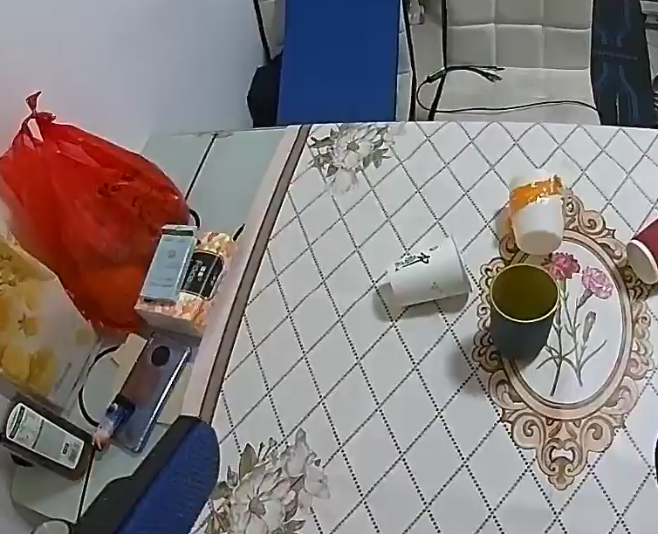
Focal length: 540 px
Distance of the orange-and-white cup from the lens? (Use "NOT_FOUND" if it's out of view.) The depth is 23.7 in.
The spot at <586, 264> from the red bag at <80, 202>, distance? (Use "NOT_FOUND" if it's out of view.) Just about 25.9 in.
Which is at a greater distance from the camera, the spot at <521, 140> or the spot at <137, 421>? The spot at <521, 140> lies farther out.
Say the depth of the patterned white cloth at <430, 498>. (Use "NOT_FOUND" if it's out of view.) 20.1 in, roughly.
